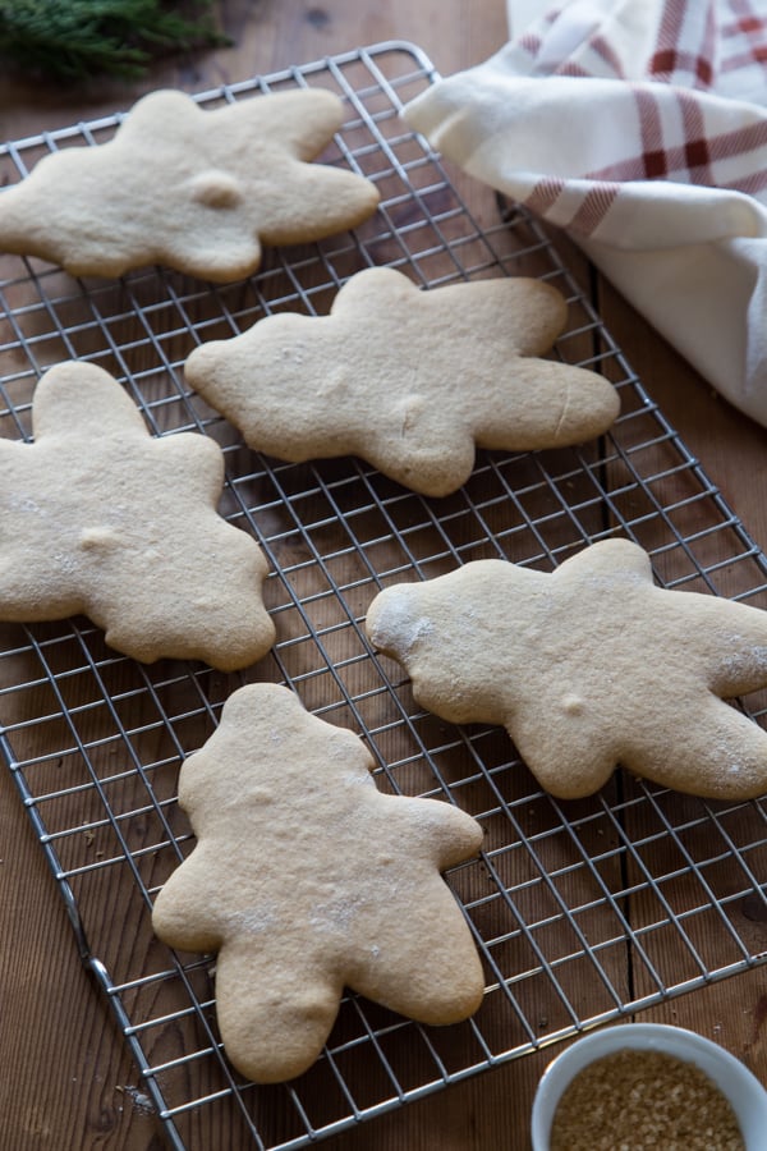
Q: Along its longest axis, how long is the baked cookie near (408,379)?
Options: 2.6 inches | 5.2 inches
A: 5.2 inches
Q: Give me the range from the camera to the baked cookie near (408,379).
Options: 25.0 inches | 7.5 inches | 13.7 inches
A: 25.0 inches
